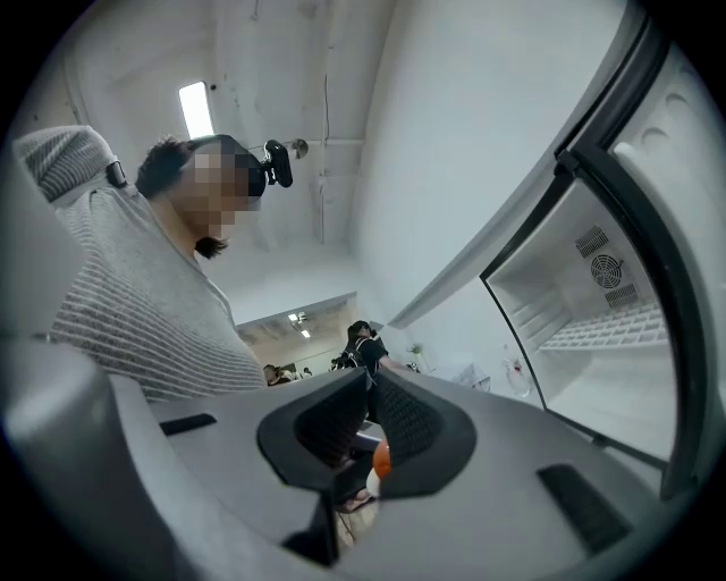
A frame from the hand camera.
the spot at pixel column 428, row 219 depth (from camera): 1.14 meters.
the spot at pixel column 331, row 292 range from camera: 2.47 meters.
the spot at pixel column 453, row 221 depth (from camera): 0.95 meters.
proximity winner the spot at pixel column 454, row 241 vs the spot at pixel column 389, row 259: The spot at pixel column 454, row 241.
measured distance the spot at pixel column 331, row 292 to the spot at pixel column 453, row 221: 1.90 meters.
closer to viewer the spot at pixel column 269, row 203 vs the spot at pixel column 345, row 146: The spot at pixel column 345, row 146.
